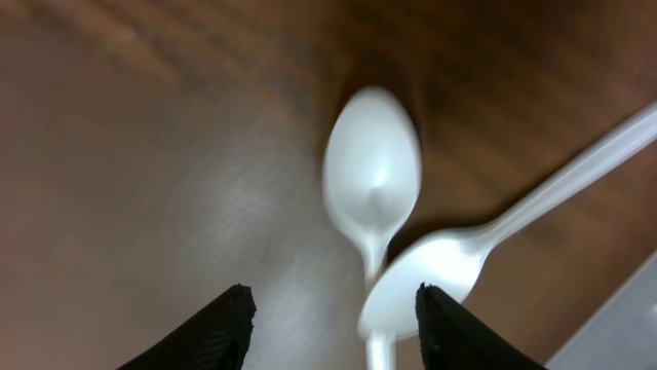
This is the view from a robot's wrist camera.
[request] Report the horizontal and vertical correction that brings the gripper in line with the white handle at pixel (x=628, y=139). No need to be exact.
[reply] 12 cm right; 3 cm up
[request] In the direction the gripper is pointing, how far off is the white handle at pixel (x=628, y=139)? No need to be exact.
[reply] 6 cm
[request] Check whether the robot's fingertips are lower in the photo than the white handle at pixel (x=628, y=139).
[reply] yes
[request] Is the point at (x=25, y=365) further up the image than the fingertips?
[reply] no
